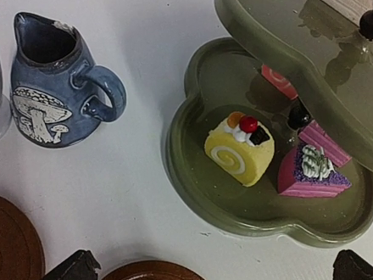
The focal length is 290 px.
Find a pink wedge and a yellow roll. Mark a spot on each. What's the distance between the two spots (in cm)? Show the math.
Pink wedge: pixel (309, 171), depth: about 25.6 cm
Yellow roll: pixel (239, 148), depth: about 23.8 cm
Offset in the image plane: about 7.2 cm
Depth offset = 25.6 - 23.8 = 1.8 cm
Total distance = sqrt(offset in the image plane^2 + depth offset^2) = sqrt(7.2^2 + 1.8^2) = 7.4 cm
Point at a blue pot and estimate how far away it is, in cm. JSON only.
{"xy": [51, 84], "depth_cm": 18.9}
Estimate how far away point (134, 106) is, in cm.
28.4
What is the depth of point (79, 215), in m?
0.209
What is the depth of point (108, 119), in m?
0.222
